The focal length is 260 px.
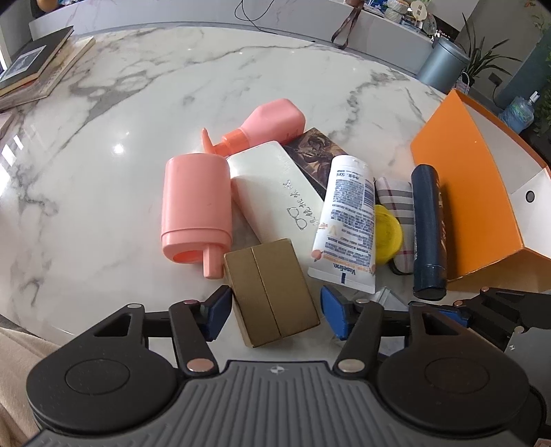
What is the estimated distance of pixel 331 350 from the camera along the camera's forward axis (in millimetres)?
193

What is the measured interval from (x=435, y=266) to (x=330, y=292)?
0.123 metres

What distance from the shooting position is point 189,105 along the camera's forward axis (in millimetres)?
279

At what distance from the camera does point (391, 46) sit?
1.245 metres

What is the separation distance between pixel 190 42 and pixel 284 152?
33.6cm

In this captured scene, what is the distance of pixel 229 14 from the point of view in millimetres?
1153

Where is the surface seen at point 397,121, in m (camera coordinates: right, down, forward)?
(0.189, -0.170, 0.347)

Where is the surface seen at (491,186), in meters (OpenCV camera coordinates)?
(0.195, -0.039, 0.171)

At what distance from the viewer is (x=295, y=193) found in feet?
0.704

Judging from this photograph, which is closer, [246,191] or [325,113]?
[246,191]

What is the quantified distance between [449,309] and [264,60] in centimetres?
41.6

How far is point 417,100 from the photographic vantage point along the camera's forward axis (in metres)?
0.403

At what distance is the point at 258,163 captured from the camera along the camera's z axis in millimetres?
222

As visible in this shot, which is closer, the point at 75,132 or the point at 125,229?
the point at 125,229

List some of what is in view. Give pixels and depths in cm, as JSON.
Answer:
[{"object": "dark blue bottle", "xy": [428, 226], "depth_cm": 20.7}, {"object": "pink cup", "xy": [196, 206], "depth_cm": 17.1}, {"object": "open orange box", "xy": [471, 192], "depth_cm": 19.8}, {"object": "brown cardboard box", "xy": [272, 292], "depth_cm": 14.1}, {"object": "pink spray bottle", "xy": [264, 127], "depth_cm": 23.3}, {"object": "white case", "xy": [275, 192], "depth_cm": 21.3}]

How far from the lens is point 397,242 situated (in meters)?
0.210

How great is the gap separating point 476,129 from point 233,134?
0.815ft

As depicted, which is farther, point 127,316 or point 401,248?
point 401,248
